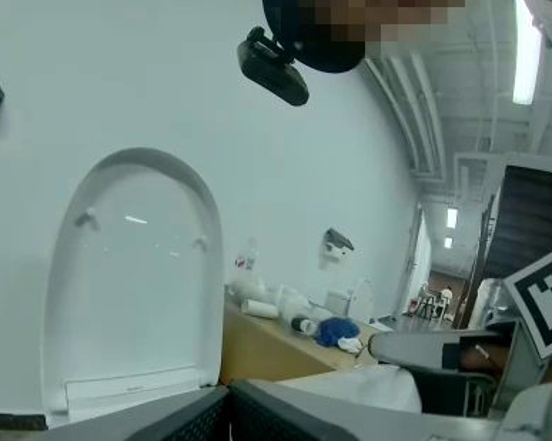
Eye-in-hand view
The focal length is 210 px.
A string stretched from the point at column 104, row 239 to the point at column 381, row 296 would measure 291.5 cm.
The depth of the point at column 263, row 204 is 94.8 cm.
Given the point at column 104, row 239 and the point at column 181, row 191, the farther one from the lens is the point at column 181, row 191.
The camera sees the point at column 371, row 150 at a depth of 185.1 cm.
